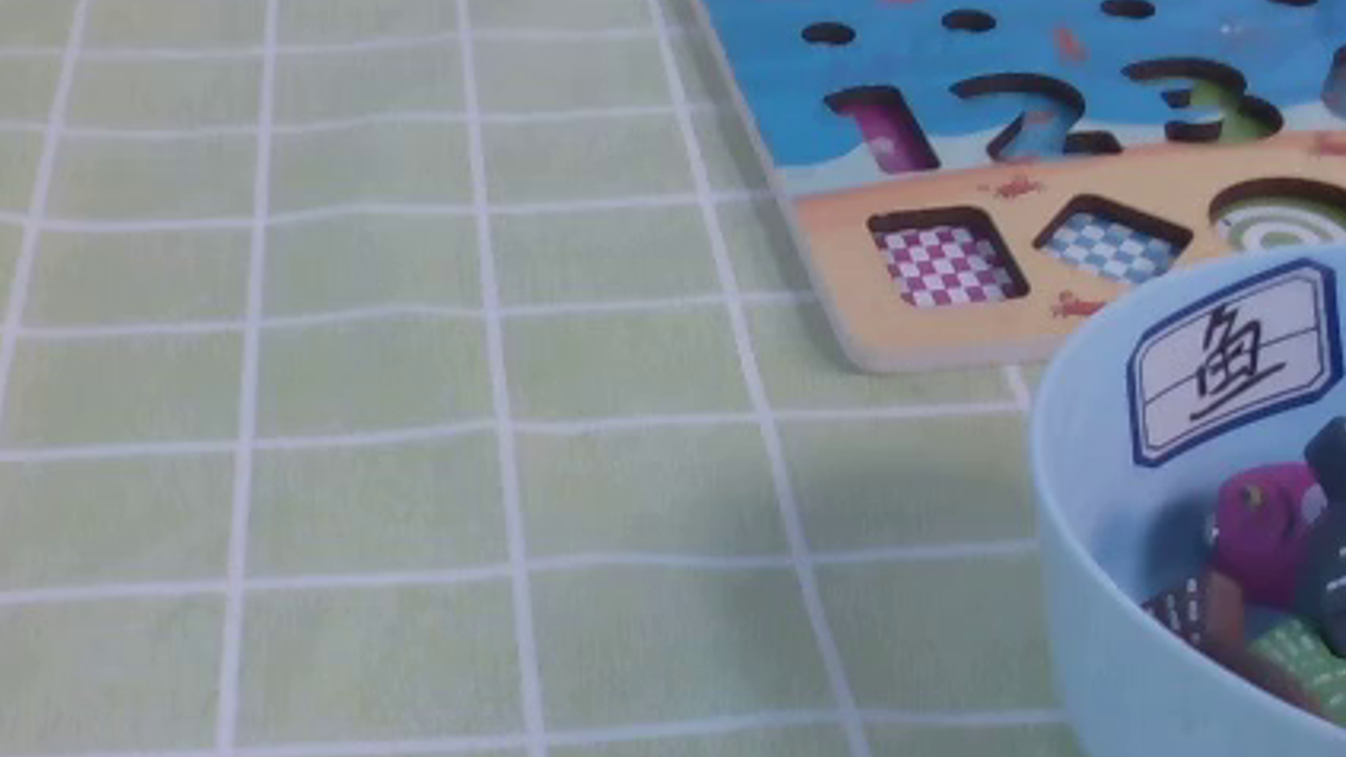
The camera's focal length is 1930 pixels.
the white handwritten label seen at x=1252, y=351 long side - 4 centimetres
